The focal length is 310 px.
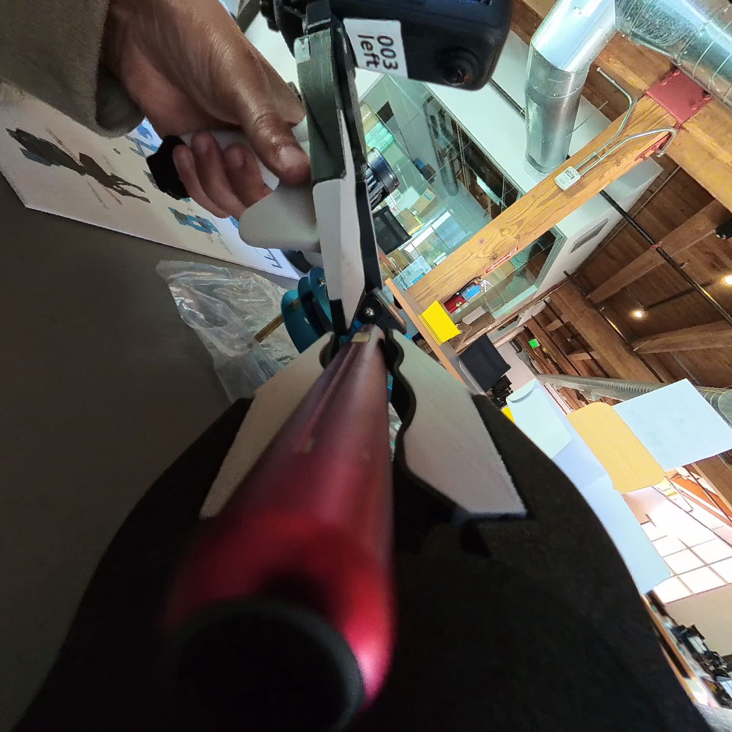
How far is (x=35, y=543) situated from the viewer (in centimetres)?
9.2

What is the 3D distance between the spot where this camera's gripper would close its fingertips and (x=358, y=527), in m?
0.112

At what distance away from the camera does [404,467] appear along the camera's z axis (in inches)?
2.85

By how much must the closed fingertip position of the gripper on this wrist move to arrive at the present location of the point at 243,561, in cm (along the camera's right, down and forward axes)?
(-2.0, 4.8, -10.1)

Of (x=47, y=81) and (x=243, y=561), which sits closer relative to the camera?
(x=243, y=561)

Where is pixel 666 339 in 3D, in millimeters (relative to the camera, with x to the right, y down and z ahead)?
(4634, -414, 4728)

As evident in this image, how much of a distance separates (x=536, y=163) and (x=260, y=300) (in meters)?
4.392

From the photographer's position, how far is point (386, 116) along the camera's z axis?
4.619 meters

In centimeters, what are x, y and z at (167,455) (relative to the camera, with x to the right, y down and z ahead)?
(-8.9, 4.0, 13.7)

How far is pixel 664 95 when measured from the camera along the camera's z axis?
2083 mm

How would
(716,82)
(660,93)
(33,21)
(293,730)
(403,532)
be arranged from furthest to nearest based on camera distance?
1. (660,93)
2. (716,82)
3. (33,21)
4. (403,532)
5. (293,730)

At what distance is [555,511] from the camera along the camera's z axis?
2.49 inches

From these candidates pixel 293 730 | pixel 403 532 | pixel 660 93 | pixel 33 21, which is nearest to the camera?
pixel 293 730

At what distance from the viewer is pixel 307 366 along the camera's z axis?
0.107 meters

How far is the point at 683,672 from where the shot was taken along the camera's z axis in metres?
2.105

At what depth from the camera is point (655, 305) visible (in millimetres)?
4924

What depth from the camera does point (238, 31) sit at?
0.149 m

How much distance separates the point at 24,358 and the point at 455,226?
4.798m

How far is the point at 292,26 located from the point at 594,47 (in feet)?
10.513

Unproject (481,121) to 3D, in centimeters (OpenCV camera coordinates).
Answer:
(149.9, -316.9, 397.9)

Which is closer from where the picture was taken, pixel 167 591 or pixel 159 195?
pixel 167 591

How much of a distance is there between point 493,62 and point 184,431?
247mm

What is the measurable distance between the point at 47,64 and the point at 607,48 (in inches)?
139.99

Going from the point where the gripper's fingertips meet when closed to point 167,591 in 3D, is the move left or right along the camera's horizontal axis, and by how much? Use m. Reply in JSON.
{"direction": "left", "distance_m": 0.032}

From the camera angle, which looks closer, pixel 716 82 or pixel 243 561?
pixel 243 561

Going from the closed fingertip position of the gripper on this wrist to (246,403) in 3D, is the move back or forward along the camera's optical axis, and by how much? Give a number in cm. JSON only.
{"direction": "back", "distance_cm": 6.1}

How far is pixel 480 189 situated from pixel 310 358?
532.1cm
